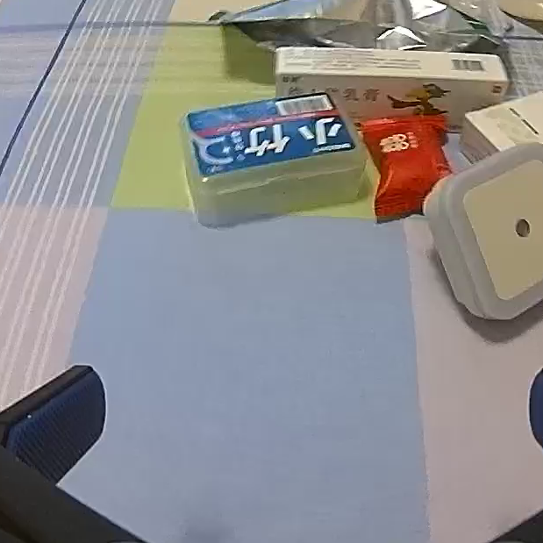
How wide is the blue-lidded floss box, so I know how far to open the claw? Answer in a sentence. I'd estimate 5.8 cm.
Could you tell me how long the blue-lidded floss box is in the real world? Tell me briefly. About 8.4 cm.
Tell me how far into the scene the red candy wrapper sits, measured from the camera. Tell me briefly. Roughly 32.2 cm.
